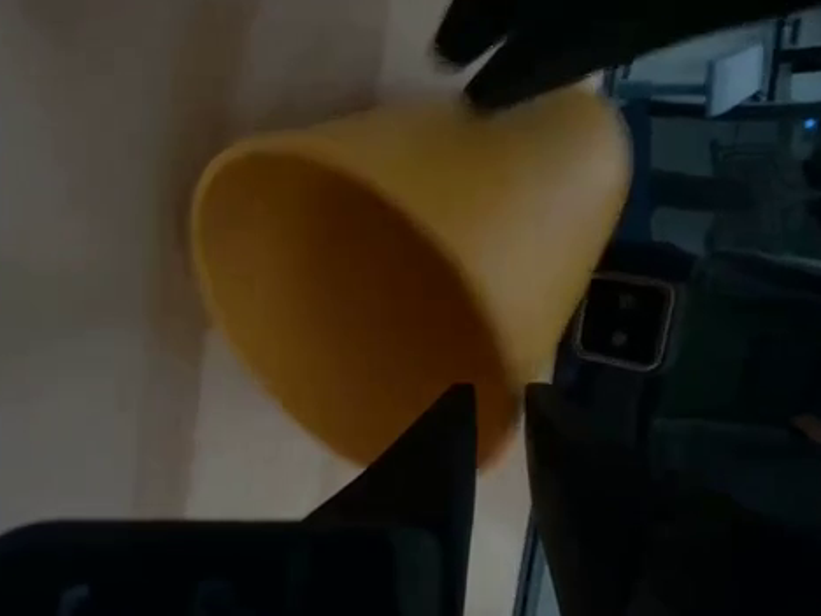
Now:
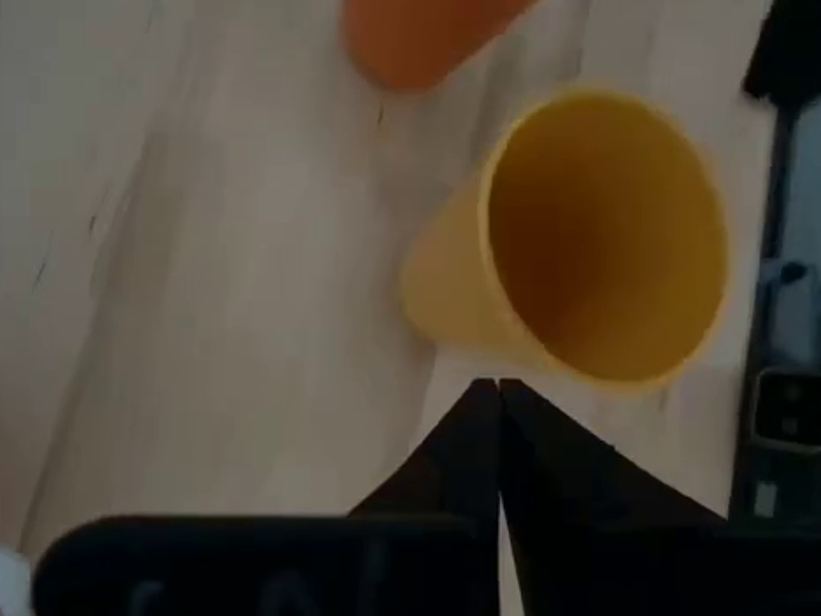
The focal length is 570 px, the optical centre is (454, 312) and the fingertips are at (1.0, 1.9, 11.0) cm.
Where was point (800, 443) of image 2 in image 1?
[632, 360]
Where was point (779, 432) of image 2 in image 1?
[608, 346]
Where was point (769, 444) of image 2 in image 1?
[596, 358]
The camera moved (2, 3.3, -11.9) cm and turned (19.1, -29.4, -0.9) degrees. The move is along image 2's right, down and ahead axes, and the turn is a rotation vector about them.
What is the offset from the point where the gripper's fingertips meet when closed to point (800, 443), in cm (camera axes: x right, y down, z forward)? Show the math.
Match in image 1: (632, 360)
Lens distortion: small
Corrected for the turn = (632, 360) rotated by (-19.1, 29.4, 0.9) degrees = (1115, 645)
Disparity in x = 1115 − 800 = 315 px
Pixels from centre = 1115 − 454 = 661 px
Depth = (focal length × move right − pixels from centre × move ahead) ÷ disparity = (570 × 2 − 661 × (-11.9)) ÷ 315 = (1140 − (-7865.9)) ÷ 315 = 9005.9 ÷ 315 = 28.6 cm
Right of the camera ≈ 17.6 cm
Down from the camera ≈ 6.6 cm
From the fingertips = (right, down, depth) − fingertips = (17.6, 6.6, 28.6) − (1.0, 1.9, 11.0) = (16.6, 4.7, 17.6) cm
Would the fingertips close on that exact spot? no
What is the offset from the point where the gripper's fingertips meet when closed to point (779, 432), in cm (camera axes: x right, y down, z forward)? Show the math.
Match in image 1: (608, 346)
Lens distortion: small
Corrected for the turn = (608, 346) rotated by (-19.1, 29.4, 0.9) degrees = (1058, 614)
Disparity in x = 1058 − 779 = 279 px
Pixels from centre = 1058 − 454 = 604 px
Depth = (focal length × move right − pixels from centre × move ahead) ÷ disparity = (570 × 2 − 604 × (-11.9)) ÷ 279 = (1140 − (-7187.6)) ÷ 279 = 8327.6 ÷ 279 = 29.8 cm
Right of the camera ≈ 17.1 cm
Down from the camera ≈ 6.3 cm
From the fingertips = (right, down, depth) − fingertips = (17.1, 6.3, 29.8) − (1.0, 1.9, 11.0) = (16.1, 4.4, 18.8) cm
Would the fingertips close on that exact spot? no
